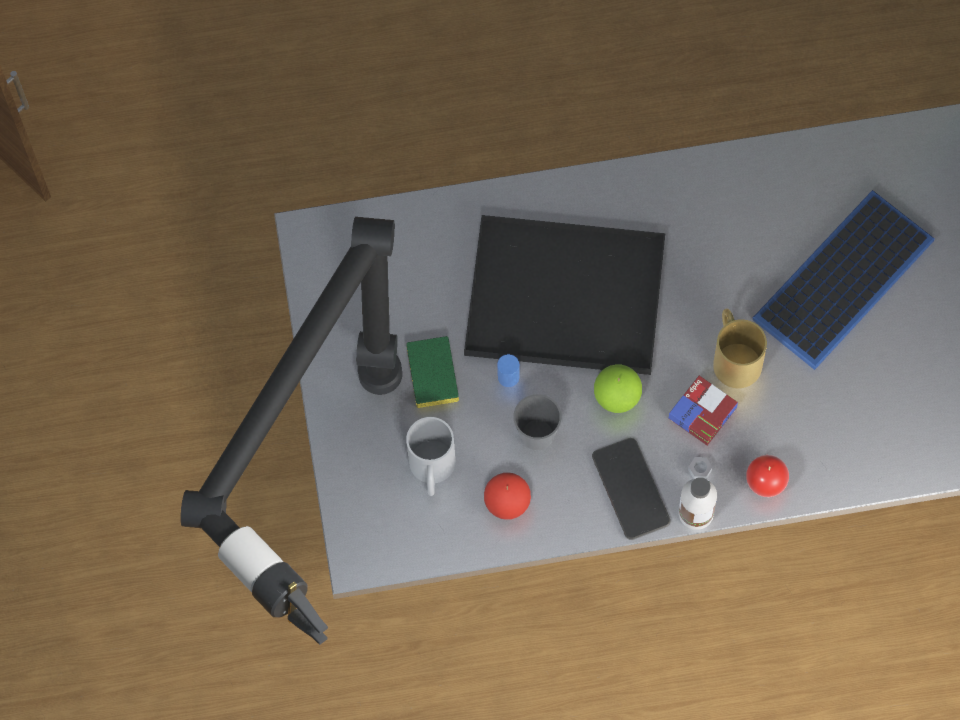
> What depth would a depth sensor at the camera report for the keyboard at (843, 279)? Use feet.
14.7
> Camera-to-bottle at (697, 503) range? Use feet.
13.9
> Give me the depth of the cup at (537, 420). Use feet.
14.5
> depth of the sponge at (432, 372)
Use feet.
14.5
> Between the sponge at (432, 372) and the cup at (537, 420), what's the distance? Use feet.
0.6
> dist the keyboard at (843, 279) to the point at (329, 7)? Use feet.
4.6
